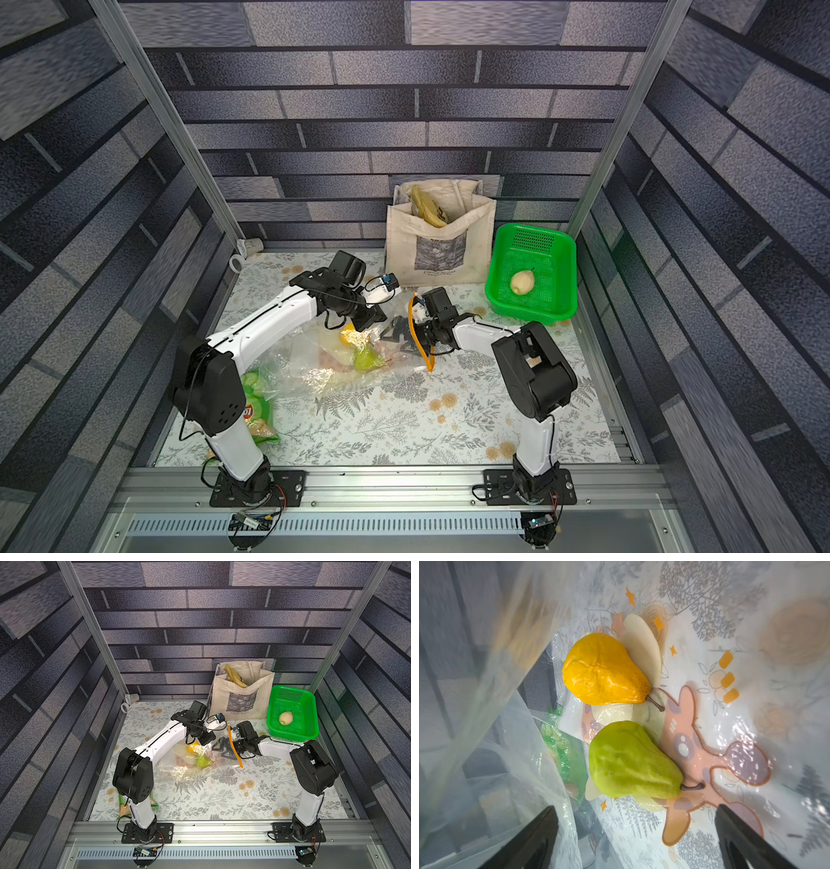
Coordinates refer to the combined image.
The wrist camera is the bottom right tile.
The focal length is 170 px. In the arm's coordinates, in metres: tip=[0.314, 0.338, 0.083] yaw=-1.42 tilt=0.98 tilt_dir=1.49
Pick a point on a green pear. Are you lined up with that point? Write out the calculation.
Green pear: at (630, 763)
Going straight down, the gripper lands at: (710, 771)
Offset right in the image: about -0.045 m
Offset up in the image: about 0.000 m
Image right, in the arm's axes = (cos(yaw), sin(yaw)) = (cos(-1.42), sin(-1.42)) = (0.150, -0.989)
Image up, in the arm's axes = (-sin(yaw), cos(yaw)) = (0.989, 0.150)
Move = offset right * image right + offset up * image up = -0.045 * (0.150, -0.989) + 0.000 * (0.989, 0.150) = (-0.007, 0.045) m
New position = tip + move = (0.314, 0.338) + (-0.007, 0.045) = (0.307, 0.383) m
Distance to move = sqrt((-0.007)^2 + 0.045^2) = 0.046 m
Lined up (within 0.02 m)? 0.046 >= 0.02, so no
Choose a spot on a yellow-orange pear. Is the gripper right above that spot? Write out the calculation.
Yellow-orange pear: at (603, 670)
Going straight down, the gripper lands at: (710, 771)
Offset right in the image: about -0.078 m
Offset up in the image: about 0.071 m
Image right, in the arm's axes = (cos(yaw), sin(yaw)) = (cos(-1.42), sin(-1.42)) = (0.150, -0.989)
Image up, in the arm's axes = (-sin(yaw), cos(yaw)) = (0.989, 0.150)
Move = offset right * image right + offset up * image up = -0.078 * (0.150, -0.989) + 0.071 * (0.989, 0.150) = (0.059, 0.088) m
New position = tip + move = (0.314, 0.338) + (0.059, 0.088) = (0.373, 0.426) m
Distance to move = sqrt(0.059^2 + 0.088^2) = 0.106 m
Lined up (within 0.02 m)? 0.106 >= 0.02, so no
